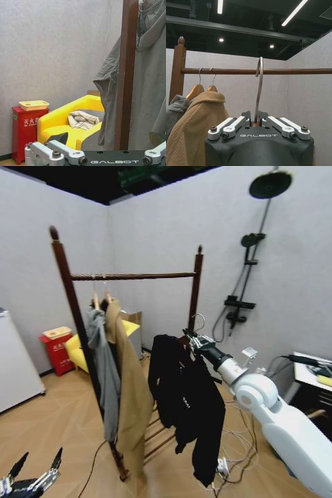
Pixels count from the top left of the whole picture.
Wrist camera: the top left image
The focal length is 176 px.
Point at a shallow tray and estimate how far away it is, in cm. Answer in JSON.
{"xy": [33, 105], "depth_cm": 190.0}
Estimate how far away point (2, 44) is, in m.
1.801
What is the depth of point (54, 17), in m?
2.138
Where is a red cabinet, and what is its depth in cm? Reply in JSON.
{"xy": [27, 133], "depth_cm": 186.3}
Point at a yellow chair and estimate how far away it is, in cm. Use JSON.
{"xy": [68, 115], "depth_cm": 208.4}
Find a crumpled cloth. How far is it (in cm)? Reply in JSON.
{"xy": [83, 118], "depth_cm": 199.6}
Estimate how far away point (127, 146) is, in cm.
60.4
